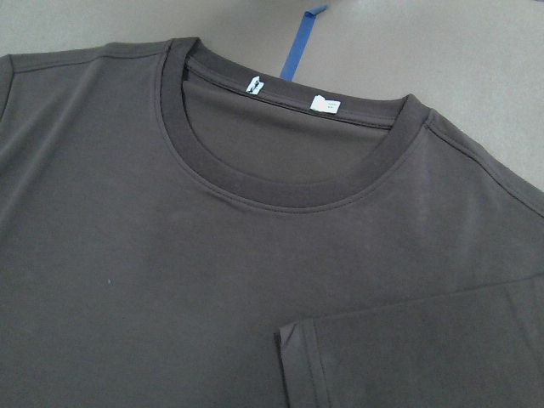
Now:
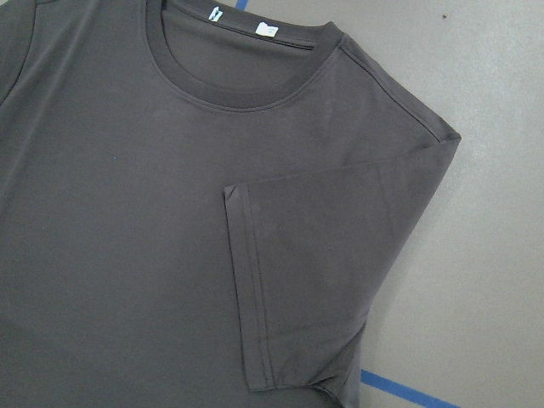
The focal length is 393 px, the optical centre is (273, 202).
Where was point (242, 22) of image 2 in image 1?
[291, 95]
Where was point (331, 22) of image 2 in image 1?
[410, 95]
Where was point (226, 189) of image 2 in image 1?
[282, 330]
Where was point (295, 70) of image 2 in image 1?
[368, 155]
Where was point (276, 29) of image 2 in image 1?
[338, 103]
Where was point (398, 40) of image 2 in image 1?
[501, 117]
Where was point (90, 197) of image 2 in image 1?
[67, 345]
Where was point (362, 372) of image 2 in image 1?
out of view
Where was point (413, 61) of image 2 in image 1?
[527, 144]
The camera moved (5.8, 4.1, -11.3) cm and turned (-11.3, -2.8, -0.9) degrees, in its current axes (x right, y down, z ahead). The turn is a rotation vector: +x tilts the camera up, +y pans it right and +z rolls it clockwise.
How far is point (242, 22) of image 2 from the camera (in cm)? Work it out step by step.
Match in image 1: (291, 95)
Lens distortion: small
With the camera's turn undone = (291, 95) rotated by (11.3, 2.8, 0.9) degrees = (315, 6)
Parallax in x = 315 - 242 = 73 px
Pixels from centre = 315 - 273 = 42 px
Depth = (focal length * move right - pixels from centre * move ahead) / parallax = (393 * 5.8 - 42 * (-11.3)) / 73 = (2279.4 - (-474.6)) / 73 = 2754 / 73 = 37.7 cm
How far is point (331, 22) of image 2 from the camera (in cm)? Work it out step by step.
Match in image 1: (410, 95)
Lens distortion: small
With the camera's turn undone = (410, 95) rotated by (11.3, 2.8, 0.9) degrees = (446, 5)
Parallax in x = 446 - 331 = 115 px
Pixels from centre = 446 - 273 = 173 px
Depth = (focal length * move right - pixels from centre * move ahead) / parallax = (393 * 5.8 - 173 * (-11.3)) / 115 = (2279.4 - (-1954.9)) / 115 = 4234.3 / 115 = 36.8 cm
